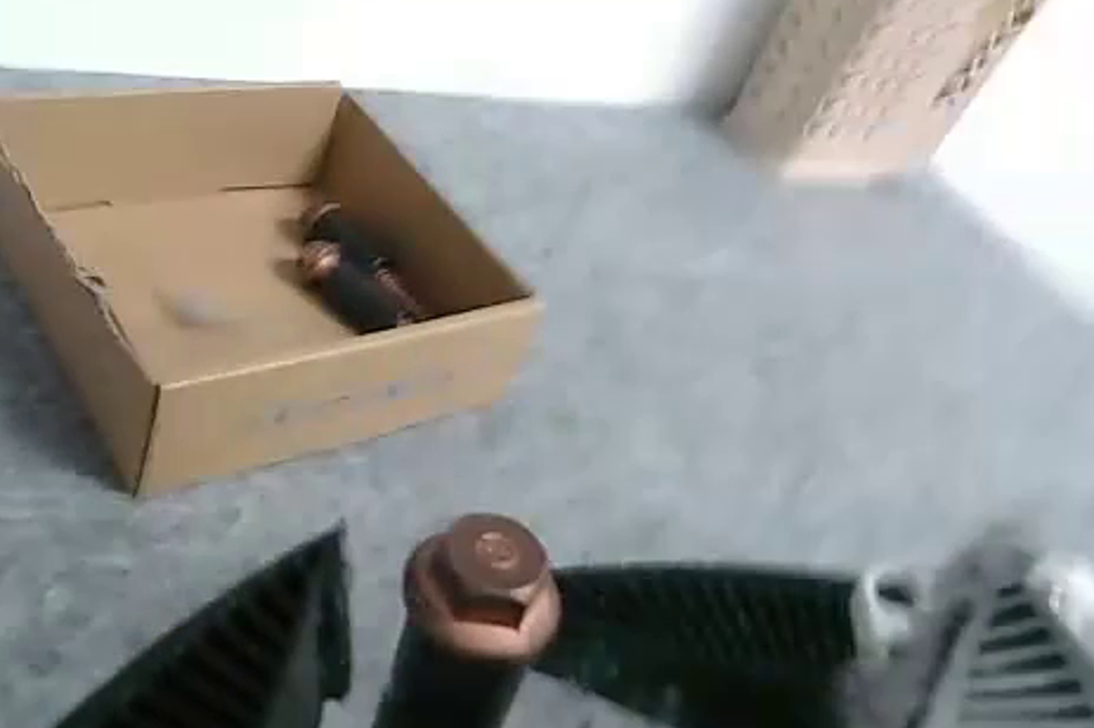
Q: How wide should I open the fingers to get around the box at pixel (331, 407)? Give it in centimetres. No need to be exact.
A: About 16 cm
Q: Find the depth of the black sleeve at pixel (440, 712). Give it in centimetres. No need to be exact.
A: About 12 cm
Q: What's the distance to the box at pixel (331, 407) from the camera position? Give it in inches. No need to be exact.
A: About 14 in
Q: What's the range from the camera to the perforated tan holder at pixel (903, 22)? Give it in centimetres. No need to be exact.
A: About 60 cm
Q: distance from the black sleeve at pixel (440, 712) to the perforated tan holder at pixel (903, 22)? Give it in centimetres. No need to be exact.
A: About 60 cm
